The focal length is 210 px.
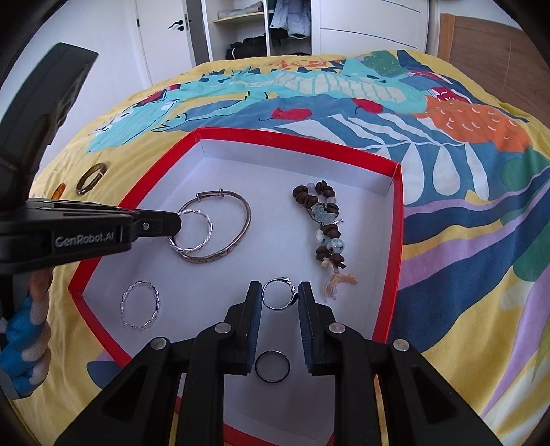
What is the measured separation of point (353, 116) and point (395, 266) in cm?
25.8

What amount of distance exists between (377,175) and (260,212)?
0.339ft

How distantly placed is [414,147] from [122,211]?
0.30 metres

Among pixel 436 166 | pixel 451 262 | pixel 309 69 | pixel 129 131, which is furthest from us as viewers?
pixel 309 69

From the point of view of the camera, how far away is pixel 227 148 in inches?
8.00

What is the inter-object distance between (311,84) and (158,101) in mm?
445

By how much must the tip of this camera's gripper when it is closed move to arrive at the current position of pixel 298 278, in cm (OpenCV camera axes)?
(1.1, -0.8, 0.8)

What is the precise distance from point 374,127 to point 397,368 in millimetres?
289

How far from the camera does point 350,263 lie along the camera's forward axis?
0.14m

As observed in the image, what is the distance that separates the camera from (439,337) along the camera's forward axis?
8.9 cm

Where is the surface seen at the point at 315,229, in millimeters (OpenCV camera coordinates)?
(26, -3, 158)

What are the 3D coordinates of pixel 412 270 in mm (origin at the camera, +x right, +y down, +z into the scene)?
(90, 25, 123)

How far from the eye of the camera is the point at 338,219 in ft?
0.52

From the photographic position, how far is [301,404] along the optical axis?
0.297ft

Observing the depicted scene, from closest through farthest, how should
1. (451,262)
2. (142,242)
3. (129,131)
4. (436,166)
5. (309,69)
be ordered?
(451,262), (142,242), (436,166), (129,131), (309,69)

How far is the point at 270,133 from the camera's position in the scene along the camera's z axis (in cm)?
17.6

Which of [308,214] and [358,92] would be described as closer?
[308,214]

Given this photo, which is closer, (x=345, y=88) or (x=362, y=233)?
(x=362, y=233)

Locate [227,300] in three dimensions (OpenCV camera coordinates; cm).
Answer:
(-3.5, 4.3, 13.2)

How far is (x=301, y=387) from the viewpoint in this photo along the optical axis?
3.81 inches

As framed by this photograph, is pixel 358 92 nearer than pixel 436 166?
No

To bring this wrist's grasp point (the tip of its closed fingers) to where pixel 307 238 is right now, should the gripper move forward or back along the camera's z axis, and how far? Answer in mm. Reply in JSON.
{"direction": "forward", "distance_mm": 24}

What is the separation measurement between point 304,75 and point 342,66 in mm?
269

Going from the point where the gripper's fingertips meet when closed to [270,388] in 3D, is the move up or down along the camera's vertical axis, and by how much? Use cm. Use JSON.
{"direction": "down", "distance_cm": 5.1}

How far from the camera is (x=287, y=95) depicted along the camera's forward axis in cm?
33.9

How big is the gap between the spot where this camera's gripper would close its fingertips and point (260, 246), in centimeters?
4.0

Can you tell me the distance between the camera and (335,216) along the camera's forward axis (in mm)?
154
